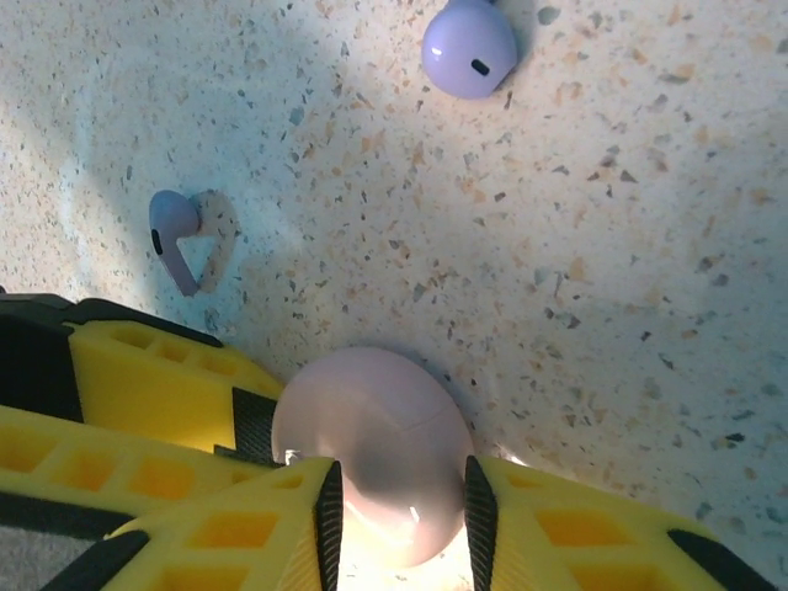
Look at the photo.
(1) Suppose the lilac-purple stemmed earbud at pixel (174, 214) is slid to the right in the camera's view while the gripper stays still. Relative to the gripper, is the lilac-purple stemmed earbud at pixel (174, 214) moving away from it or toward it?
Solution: toward it
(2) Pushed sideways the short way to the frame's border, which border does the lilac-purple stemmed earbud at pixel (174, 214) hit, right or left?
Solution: left
